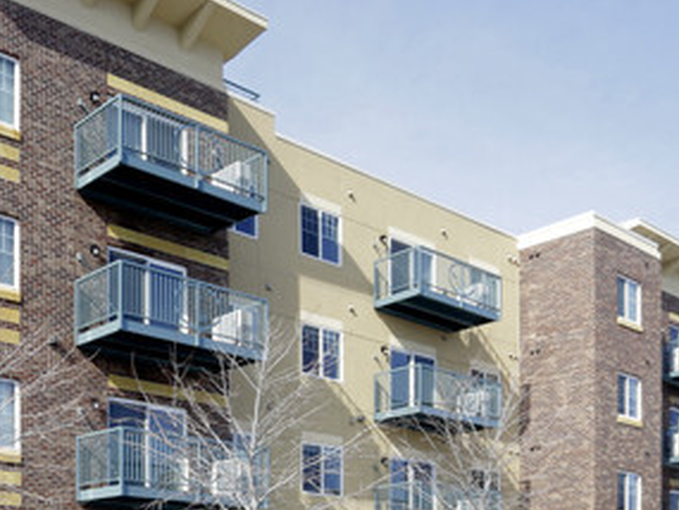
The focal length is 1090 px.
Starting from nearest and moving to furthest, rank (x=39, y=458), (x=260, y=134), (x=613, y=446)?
(x=39, y=458) → (x=260, y=134) → (x=613, y=446)

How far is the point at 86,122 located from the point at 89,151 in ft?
2.11

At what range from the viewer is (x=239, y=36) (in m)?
27.7

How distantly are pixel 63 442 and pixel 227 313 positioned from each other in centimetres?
472

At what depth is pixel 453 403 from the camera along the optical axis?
32.4m

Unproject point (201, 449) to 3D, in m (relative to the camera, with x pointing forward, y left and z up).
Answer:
(24.62, 3.14, -4.40)

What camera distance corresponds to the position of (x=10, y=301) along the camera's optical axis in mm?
22076

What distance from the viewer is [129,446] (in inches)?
878

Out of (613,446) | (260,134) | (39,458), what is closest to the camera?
(39,458)

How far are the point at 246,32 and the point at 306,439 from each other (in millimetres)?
10877

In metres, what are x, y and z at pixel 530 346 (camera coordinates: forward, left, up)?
(37.56, -6.53, -3.15)

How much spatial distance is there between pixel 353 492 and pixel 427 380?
3.90 m

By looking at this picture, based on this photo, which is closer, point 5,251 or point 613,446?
point 5,251

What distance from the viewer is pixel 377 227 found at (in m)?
32.9

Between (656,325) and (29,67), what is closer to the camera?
(29,67)

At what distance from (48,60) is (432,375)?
47.7 feet

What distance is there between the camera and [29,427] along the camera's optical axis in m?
22.0

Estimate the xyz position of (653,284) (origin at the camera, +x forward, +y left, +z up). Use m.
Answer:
(39.16, -11.22, -1.06)

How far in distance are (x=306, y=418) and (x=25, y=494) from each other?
366 inches

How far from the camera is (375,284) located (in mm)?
32447

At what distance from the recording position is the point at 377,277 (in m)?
32.5

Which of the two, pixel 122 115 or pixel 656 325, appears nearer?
pixel 122 115

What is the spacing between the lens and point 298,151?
3077cm
